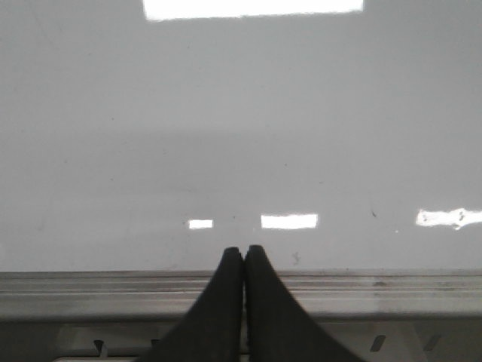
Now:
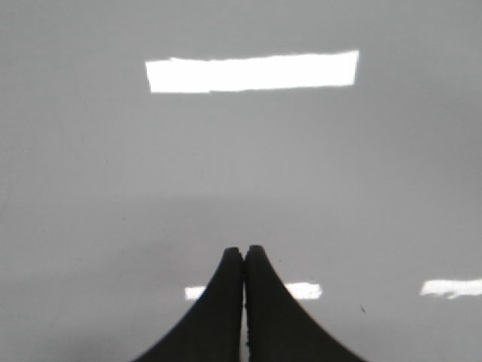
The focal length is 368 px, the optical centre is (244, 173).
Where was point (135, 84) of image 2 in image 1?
out of view
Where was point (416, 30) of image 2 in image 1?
out of view
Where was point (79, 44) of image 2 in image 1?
out of view
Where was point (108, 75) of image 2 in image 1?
out of view
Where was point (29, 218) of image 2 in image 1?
[4, 116]
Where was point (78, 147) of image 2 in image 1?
[53, 34]
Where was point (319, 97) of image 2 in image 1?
out of view
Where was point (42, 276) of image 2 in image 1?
[24, 179]
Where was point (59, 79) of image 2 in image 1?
out of view
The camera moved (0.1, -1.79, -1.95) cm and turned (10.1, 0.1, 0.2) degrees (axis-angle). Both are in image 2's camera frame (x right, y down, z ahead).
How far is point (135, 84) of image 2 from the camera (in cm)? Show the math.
In image 1: out of view, so can't triangulate
Depth by eye ≈ 20.0 cm
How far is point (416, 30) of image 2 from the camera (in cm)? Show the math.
In image 1: out of view, so can't triangulate
Depth by eye ≈ 21.1 cm
